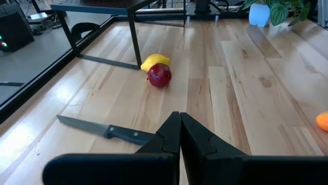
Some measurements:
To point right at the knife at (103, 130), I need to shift 10.6 cm to the left and 8.5 cm down.
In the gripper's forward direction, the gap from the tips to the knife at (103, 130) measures 12.4 cm.
